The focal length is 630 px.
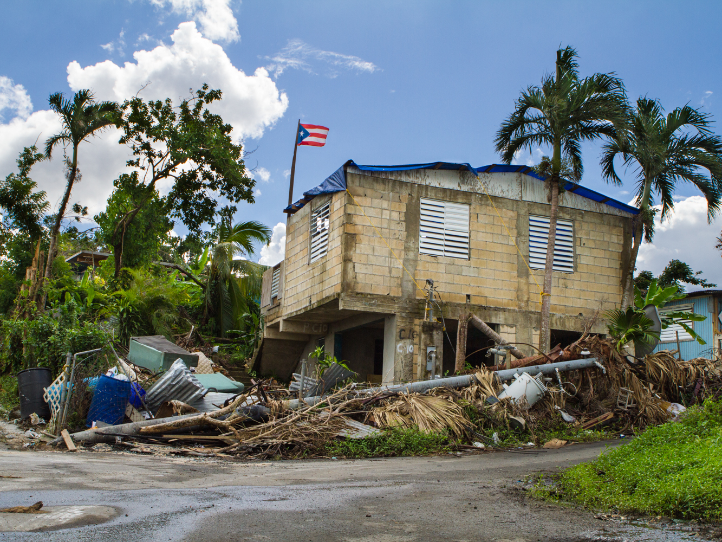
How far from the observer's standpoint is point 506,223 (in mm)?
16426

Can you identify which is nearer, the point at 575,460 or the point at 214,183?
the point at 575,460

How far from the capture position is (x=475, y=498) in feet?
19.5

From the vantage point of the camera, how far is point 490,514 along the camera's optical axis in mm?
5215

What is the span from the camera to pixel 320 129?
21.7 m

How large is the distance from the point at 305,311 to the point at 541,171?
7.02 m

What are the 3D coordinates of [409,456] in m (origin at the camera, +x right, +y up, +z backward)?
(0.79, -3.02, -10.32)

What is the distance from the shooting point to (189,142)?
848 inches

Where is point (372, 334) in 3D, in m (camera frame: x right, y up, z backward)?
(0.37, -1.94, -19.47)

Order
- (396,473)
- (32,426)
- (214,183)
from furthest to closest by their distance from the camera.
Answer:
(214,183), (32,426), (396,473)

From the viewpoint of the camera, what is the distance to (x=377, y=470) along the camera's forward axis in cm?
838

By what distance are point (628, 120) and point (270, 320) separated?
1162 centimetres

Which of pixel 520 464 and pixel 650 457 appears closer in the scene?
pixel 650 457

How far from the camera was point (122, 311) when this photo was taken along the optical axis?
63.8ft

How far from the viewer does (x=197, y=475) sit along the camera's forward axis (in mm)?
7588

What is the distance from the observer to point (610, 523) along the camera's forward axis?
16.2 ft

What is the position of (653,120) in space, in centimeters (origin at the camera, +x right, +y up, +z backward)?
(766, 395, -1657)

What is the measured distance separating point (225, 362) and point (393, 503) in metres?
16.2

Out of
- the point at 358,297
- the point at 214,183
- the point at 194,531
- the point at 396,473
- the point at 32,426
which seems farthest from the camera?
the point at 214,183

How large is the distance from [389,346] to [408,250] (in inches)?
94.1

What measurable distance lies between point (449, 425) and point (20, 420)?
897 centimetres

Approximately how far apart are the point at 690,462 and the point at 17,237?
27.7m

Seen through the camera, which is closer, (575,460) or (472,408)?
(575,460)
